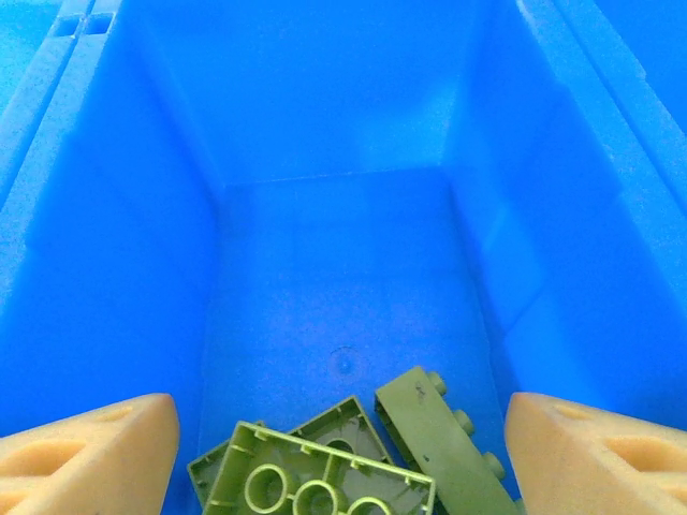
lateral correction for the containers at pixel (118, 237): 69 mm left
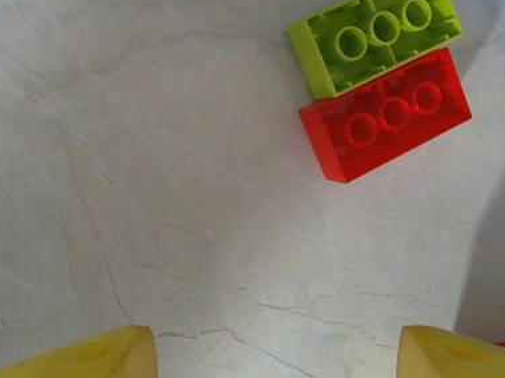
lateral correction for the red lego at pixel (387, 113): 45 mm right
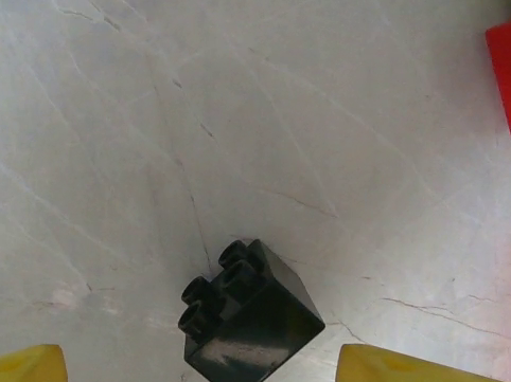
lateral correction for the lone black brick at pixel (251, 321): 13 mm right
